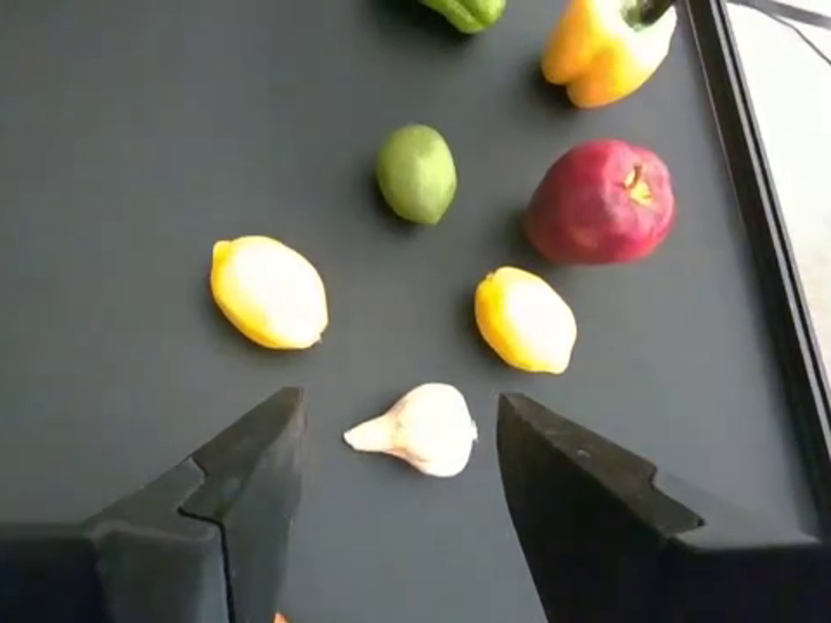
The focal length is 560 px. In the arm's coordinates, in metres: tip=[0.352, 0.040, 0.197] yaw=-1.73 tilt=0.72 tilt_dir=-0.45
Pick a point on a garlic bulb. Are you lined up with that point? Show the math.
Garlic bulb: at (414, 430)
Going straight down, the gripper lands at: (282, 467)
Offset right in the picture ~ 0.064 m
Offset up in the picture ~ 0.017 m
Picture right, in the arm's axes = (cos(yaw), sin(yaw)) = (cos(-1.73), sin(-1.73)) = (-0.159, -0.987)
Picture up, in the arm's axes = (-sin(yaw), cos(yaw)) = (0.987, -0.159)
Move = offset right * picture right + offset up * picture up = 0.064 * (-0.159, -0.987) + 0.017 * (0.987, -0.159) = (0.007, -0.066) m
New position = tip + move = (0.352, 0.040) + (0.007, -0.066) = (0.359, -0.026) m
Length of the move = sqrt(0.007**2 + (-0.066)**2) = 0.066 m
Lined up (within 0.02 m)? 0.066 >= 0.02, so no
